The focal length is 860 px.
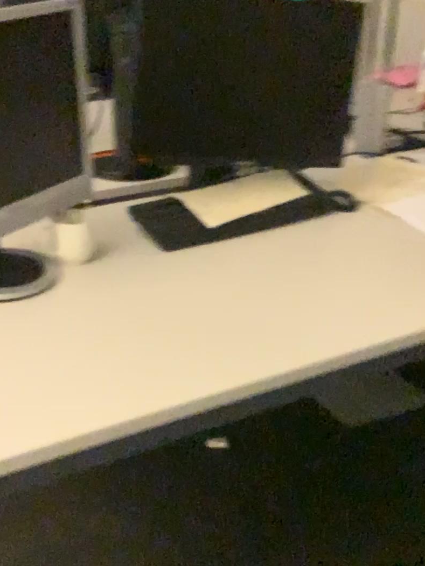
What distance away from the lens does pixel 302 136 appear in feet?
6.22

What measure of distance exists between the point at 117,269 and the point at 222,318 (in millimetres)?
262

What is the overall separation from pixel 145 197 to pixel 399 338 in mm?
622

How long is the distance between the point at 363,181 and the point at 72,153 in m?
0.80

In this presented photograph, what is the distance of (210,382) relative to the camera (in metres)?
1.30

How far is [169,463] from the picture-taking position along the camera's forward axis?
7.49ft

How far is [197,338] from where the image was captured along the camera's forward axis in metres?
1.41

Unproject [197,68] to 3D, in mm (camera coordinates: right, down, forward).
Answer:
(-29, -430, 1717)

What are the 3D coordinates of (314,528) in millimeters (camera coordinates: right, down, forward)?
(245, 587, 2081)

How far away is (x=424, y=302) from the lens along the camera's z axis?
1552mm

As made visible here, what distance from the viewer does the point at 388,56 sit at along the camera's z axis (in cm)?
240

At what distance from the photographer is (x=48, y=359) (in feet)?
4.37

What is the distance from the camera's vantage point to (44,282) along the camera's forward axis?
62.1 inches

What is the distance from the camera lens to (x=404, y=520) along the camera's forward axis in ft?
6.94

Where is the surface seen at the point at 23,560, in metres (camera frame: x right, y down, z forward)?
(-0.42, 0.62, 1.93)

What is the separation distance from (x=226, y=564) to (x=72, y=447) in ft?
3.02
